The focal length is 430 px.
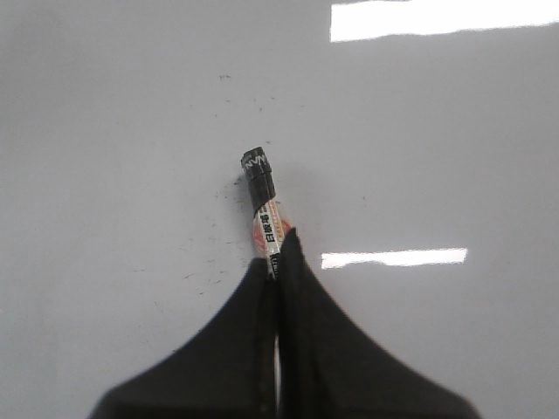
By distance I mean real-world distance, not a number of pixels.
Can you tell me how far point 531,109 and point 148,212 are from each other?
319 mm

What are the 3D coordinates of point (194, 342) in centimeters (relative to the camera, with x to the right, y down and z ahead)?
(-1.6, 2.8, 7.8)

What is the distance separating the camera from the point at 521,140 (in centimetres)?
34.4

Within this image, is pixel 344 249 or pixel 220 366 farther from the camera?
pixel 344 249

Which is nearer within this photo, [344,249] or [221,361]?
[221,361]

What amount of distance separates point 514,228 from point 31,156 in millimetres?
392

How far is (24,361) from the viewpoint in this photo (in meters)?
0.32

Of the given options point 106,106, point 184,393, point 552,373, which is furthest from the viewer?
point 106,106

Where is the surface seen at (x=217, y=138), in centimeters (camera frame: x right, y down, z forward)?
(-5.3, -4.3, 35.6)

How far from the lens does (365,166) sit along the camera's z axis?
1.135 feet

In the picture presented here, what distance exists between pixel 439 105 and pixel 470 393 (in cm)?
21.9

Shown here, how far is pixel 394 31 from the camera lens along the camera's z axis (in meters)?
0.37

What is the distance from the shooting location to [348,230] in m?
0.34

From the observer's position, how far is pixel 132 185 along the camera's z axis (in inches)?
13.80

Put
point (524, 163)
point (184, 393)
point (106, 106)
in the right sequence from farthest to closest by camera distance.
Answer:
point (106, 106)
point (524, 163)
point (184, 393)

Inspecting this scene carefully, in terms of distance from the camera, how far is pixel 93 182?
13.89 inches

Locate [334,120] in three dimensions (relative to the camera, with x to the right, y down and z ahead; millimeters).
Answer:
(45, -57, 355)

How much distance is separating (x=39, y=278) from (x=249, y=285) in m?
0.30

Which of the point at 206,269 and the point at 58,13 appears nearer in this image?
the point at 206,269

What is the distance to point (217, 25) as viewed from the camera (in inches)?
14.89

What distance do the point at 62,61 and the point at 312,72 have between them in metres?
0.22

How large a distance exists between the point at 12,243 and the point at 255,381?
35.2 cm

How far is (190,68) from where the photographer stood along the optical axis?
0.37 meters
